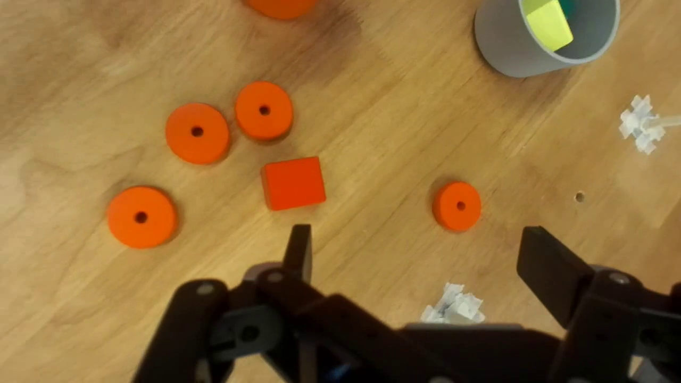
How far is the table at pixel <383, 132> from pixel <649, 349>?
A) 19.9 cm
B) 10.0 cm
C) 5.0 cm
A)
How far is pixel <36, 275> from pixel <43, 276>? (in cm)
0.4 cm
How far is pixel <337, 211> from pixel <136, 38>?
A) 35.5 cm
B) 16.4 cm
B)
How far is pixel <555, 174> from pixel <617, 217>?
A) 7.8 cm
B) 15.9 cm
A)
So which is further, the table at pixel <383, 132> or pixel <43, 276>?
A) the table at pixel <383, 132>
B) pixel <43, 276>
A)
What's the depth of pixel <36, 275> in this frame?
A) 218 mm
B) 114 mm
A)
